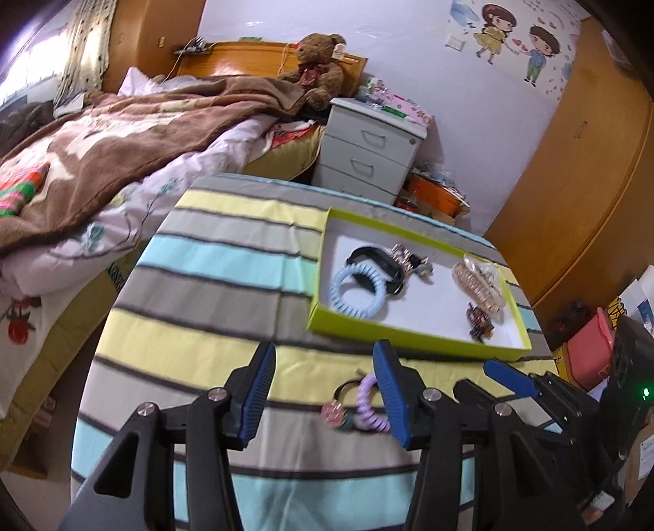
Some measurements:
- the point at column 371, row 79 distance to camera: 101.8cm
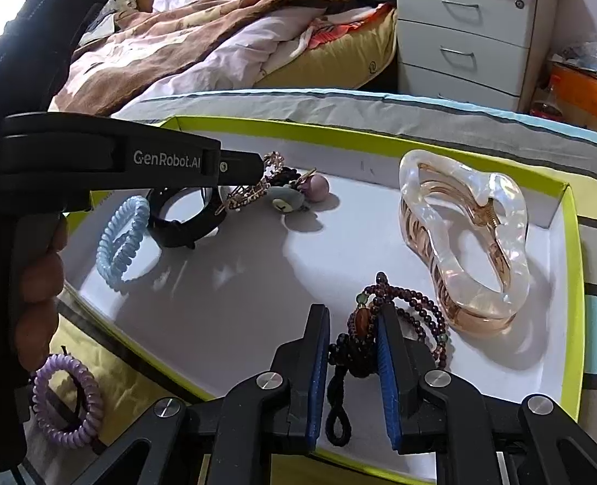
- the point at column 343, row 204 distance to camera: 19.1cm
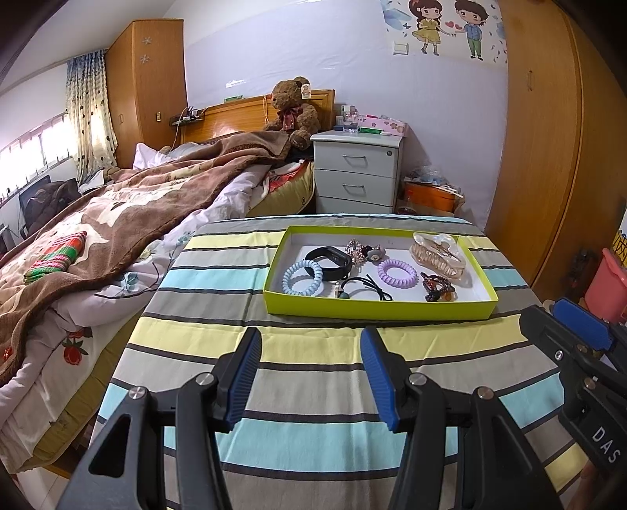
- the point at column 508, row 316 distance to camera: 23.9cm
